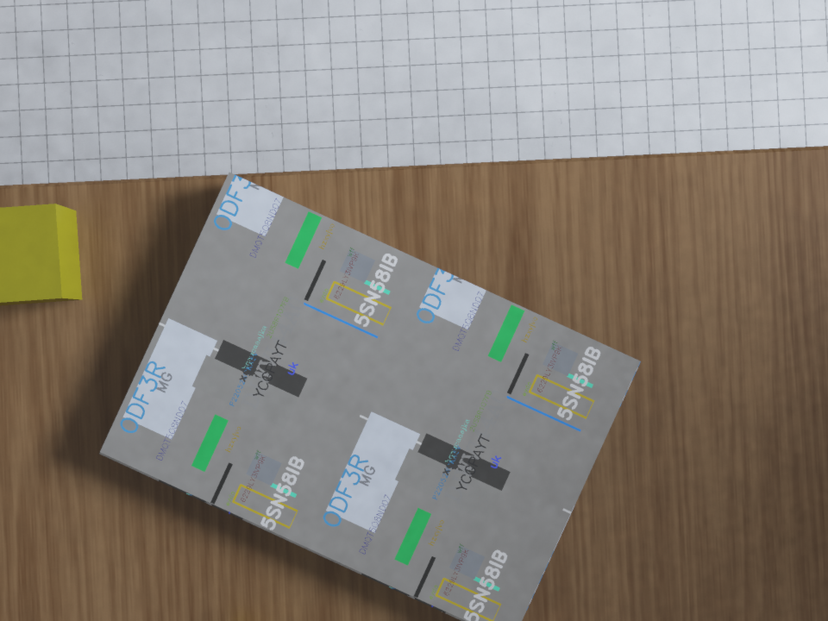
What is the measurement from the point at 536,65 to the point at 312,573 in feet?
2.443

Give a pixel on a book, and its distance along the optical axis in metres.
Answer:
(369,406), 0.703 metres

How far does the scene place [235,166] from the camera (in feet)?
4.503

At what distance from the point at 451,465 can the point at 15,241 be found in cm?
21.8

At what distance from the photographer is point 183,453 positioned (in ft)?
2.305

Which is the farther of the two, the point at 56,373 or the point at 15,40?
the point at 15,40

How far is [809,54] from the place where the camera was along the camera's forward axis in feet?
4.505

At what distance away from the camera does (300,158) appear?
137.3 centimetres

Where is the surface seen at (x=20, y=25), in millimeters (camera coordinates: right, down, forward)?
(-347, -251, 1374)

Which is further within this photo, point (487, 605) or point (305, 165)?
point (305, 165)

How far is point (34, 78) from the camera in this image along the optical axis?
4.507 ft

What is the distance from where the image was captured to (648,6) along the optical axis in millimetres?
1374

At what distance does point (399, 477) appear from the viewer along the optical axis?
0.702m

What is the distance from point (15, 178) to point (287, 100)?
24.9 cm

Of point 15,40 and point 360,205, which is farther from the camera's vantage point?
point 15,40

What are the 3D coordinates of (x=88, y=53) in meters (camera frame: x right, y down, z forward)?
(-0.287, -0.227, 1.374)

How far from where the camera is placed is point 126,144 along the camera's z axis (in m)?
1.373

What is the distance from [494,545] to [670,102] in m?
0.755
